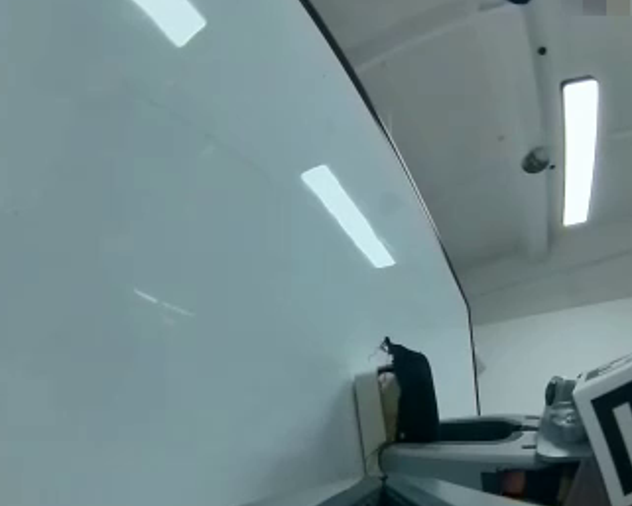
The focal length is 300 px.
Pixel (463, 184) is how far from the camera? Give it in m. About 2.727 m
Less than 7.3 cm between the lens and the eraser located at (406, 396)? Nope
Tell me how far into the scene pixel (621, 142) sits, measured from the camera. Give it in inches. About 77.0 in
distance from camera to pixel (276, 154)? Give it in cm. About 21.1 cm
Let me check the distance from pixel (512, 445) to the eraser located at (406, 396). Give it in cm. About 7.4 cm
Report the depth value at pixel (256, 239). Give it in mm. About 170 mm
